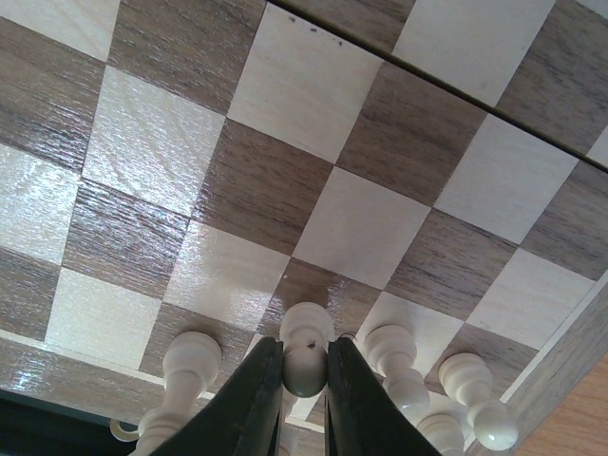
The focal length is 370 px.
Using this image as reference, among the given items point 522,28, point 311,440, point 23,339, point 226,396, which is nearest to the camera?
point 226,396

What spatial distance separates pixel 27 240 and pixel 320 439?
0.119 metres

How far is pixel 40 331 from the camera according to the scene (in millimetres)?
117

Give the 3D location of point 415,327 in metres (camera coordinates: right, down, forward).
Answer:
(0.036, 0.032, 0.120)

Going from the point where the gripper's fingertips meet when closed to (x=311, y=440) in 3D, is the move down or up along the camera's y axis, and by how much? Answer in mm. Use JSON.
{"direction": "down", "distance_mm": 46}

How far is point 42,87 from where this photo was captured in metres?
0.090

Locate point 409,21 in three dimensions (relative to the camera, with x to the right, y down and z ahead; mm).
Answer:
(25, -49, 87)

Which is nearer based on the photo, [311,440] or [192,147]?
[192,147]

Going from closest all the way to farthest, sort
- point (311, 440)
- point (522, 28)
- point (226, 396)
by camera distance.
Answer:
point (226, 396), point (522, 28), point (311, 440)

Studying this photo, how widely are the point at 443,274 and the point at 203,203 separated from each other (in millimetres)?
74

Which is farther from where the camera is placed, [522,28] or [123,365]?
[123,365]

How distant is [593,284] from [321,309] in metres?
0.086

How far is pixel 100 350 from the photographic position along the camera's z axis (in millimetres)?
120

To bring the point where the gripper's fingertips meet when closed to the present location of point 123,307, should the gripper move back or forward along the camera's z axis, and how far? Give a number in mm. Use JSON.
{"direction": "forward", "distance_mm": 19}

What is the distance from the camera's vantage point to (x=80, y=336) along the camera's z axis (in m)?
0.118

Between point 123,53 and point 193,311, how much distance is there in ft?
0.241

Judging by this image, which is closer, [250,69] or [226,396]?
[226,396]

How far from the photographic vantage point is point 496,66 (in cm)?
9.1

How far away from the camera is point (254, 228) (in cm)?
10.6

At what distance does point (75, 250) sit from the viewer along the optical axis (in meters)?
0.107

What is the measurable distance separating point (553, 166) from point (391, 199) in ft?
0.148

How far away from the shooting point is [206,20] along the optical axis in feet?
0.281

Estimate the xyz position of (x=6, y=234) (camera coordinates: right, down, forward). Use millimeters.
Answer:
(-85, 2, 104)

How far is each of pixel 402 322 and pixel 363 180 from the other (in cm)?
4.9

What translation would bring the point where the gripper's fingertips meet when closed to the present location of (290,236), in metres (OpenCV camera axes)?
(-0.005, -0.031, 0.012)

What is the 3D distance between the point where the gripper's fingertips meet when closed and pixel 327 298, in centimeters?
2.4

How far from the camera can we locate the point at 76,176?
0.099 metres
